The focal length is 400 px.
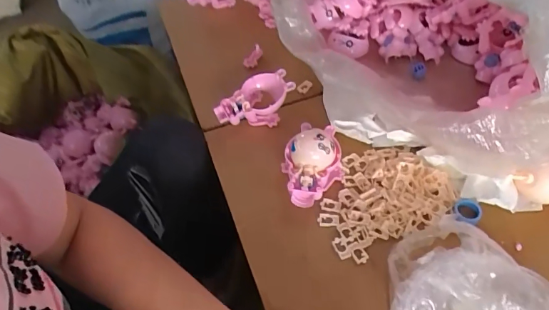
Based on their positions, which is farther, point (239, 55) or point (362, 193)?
point (239, 55)

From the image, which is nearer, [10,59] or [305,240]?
[305,240]

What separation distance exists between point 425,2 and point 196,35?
49.1 centimetres

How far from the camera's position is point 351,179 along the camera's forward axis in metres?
0.452

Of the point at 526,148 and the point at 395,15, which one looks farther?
the point at 395,15

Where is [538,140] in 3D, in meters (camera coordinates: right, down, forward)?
(0.232, -0.013, 0.352)

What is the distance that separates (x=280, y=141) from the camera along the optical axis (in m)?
0.507

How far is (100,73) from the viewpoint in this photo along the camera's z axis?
2.896ft

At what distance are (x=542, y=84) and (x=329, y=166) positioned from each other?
0.660ft

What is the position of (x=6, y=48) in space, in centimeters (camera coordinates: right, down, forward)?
(-52.1, -20.5, 77.8)

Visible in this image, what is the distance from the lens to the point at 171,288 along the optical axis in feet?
1.110

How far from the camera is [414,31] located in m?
0.569

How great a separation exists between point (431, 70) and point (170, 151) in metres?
0.363

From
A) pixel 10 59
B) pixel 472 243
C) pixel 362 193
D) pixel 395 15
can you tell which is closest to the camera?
pixel 472 243

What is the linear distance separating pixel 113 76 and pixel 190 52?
0.588ft

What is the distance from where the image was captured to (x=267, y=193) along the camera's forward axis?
1.547 ft

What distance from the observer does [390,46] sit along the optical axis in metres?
0.570

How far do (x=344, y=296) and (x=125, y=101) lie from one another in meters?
0.641

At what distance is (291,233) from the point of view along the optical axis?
1.401 ft

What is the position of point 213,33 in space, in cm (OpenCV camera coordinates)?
(-12.6, -24.9, 82.6)

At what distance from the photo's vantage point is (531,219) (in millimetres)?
411

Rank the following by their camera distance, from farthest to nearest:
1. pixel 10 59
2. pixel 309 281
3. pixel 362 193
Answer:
pixel 10 59
pixel 362 193
pixel 309 281

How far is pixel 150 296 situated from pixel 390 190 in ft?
0.847
